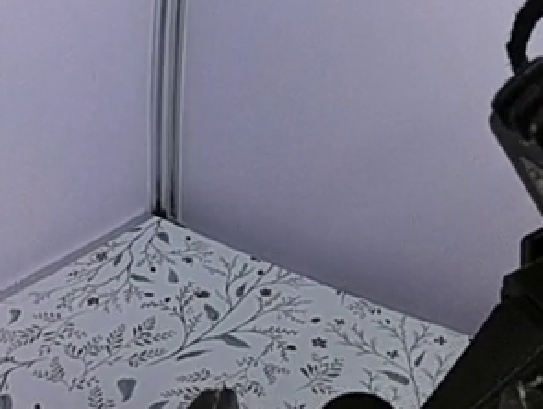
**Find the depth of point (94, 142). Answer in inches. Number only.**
30.6

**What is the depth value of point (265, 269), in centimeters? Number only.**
77.9

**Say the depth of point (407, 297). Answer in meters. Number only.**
0.766

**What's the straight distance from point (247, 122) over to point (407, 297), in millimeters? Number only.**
300

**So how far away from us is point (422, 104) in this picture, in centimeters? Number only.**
66.7

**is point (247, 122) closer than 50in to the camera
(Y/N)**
Y

